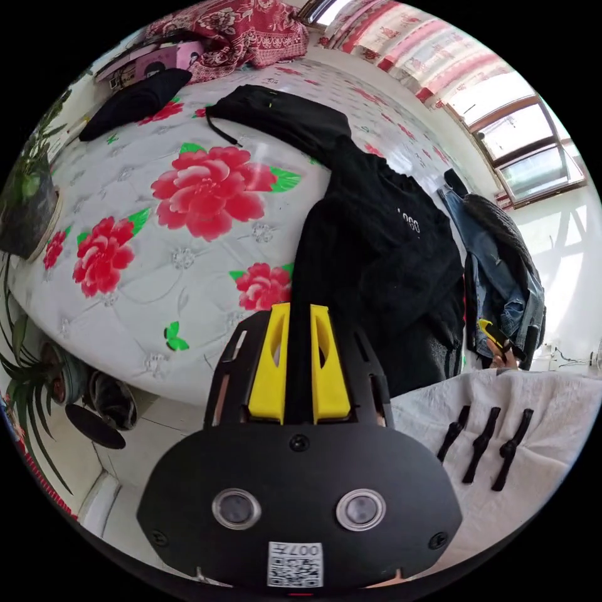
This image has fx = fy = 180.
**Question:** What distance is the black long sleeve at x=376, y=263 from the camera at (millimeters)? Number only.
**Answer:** 275

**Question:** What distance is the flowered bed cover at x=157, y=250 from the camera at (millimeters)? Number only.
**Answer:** 176

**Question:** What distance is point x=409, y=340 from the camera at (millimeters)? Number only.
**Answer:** 287

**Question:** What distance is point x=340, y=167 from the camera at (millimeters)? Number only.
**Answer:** 260

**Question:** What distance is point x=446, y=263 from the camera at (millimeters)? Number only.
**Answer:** 366

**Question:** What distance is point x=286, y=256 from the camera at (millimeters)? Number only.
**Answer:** 241

